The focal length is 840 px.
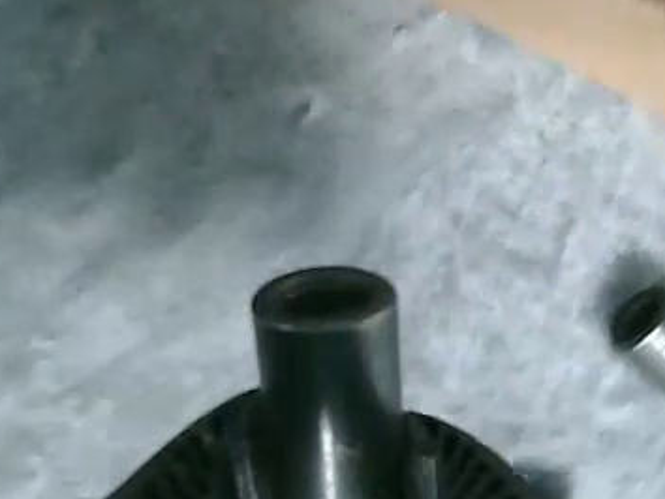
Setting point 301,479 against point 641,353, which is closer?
point 301,479

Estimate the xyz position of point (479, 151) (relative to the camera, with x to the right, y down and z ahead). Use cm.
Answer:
(3.1, -2.1, 17.8)

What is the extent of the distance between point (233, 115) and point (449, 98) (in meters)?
0.045

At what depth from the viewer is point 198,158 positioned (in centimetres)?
17.0

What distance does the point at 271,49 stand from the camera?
171 mm

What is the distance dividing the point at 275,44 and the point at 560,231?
0.236 ft

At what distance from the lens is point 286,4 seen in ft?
0.562

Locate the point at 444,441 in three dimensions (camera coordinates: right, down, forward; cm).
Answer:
(1.5, 2.6, 11.1)

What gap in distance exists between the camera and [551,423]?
7.18 inches

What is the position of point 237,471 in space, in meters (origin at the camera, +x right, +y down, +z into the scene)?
(-0.012, 0.028, 0.106)

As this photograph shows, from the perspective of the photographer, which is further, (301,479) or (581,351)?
(581,351)

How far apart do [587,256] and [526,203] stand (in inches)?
0.71

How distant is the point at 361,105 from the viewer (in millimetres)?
174

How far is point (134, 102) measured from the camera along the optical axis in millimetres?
168

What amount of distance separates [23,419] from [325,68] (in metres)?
0.091

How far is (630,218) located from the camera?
183 millimetres

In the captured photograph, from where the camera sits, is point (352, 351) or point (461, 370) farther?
point (461, 370)

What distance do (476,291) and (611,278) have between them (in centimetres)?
3.1

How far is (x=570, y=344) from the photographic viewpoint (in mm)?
182

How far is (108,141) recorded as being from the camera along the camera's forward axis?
0.167 metres

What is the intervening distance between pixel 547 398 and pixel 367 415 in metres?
0.094
